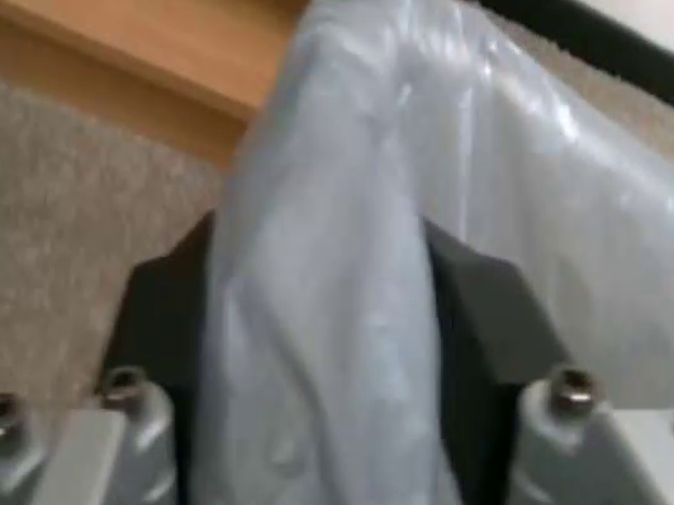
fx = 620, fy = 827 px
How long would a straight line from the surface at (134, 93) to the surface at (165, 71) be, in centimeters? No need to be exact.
3 cm
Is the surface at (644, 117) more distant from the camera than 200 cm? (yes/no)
no
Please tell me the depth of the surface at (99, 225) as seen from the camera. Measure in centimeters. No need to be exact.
42 cm
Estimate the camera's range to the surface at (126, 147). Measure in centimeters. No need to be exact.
45 cm
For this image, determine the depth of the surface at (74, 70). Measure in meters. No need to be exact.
0.42 m
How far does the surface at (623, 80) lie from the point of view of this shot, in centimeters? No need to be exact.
81 cm
